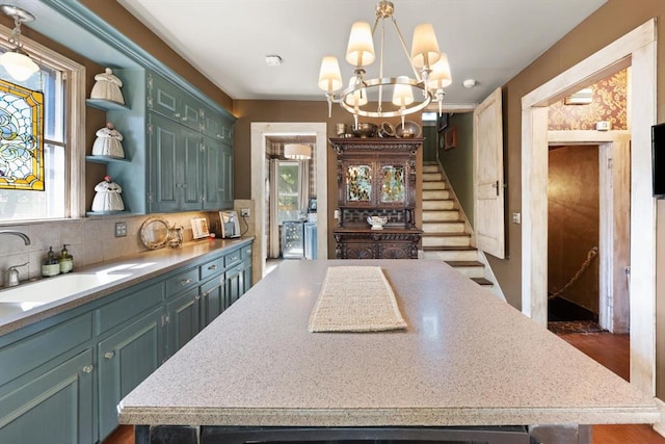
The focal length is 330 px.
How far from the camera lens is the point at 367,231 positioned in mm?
4059

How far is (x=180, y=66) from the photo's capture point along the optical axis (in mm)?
3133

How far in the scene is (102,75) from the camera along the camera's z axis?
92.2 inches

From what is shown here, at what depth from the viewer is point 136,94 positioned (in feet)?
8.23

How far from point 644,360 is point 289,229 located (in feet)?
20.2

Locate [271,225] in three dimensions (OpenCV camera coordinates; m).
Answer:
(-1.33, 0.07, 7.25)

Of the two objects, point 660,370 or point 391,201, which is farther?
point 391,201

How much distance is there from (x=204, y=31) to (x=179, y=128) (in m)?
0.85

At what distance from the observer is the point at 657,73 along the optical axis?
1.93 m

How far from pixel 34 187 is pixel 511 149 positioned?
4194mm

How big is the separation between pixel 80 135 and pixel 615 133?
4.82 metres

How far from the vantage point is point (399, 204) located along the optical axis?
4242 mm

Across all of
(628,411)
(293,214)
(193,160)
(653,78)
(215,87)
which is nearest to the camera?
(628,411)

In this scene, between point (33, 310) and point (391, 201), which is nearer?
point (33, 310)

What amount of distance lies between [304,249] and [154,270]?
17.1 ft

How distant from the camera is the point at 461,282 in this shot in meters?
1.78

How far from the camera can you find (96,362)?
1.67 m

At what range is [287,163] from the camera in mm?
7387

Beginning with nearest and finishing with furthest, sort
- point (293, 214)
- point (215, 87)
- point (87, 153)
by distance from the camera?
point (87, 153)
point (215, 87)
point (293, 214)

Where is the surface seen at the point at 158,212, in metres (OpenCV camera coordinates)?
(-1.43, -0.08, 2.71)

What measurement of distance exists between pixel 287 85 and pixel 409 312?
10.9ft

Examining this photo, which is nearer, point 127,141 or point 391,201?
point 127,141

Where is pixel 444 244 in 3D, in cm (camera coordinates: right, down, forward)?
(165, 34, 486)
